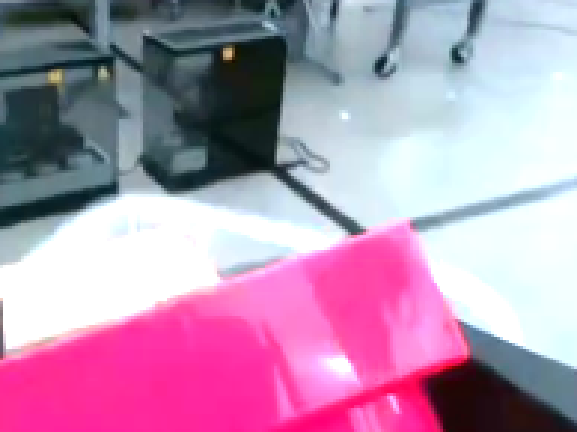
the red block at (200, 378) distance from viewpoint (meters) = 0.08
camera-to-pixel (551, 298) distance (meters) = 2.04
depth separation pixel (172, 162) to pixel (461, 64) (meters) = 1.54
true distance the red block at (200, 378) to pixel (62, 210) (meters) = 2.17
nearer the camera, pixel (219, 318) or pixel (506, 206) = pixel (219, 318)
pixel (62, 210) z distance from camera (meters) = 2.11
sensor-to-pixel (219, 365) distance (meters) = 0.08
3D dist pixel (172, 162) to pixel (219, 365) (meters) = 2.25
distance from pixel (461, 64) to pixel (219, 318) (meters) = 3.94
